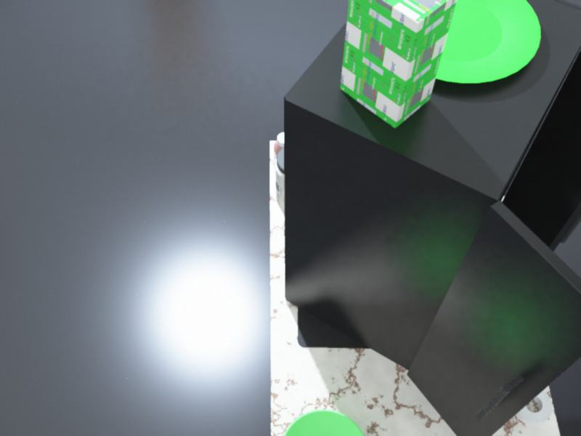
Prompt: Is the surface at 272,120 nearer the camera than the surface at 263,419 is?
Response: No

Prompt: What's the distance to the surface at 239,144 from the camera position?
Response: Around 99.7 inches

Prompt: What is the depth value of the surface at 454,392?
Response: Around 42.3 inches

Prompt: How much distance lies between the surface at 440,372 and the surface at 239,144, point to point?
Response: Around 63.5 inches

Prompt: The surface at 272,120 and the surface at 263,419: distance?
Response: Around 46.6 inches

Prompt: Distance of the surface at 383,338 from the lens?
Response: Around 46.6 inches

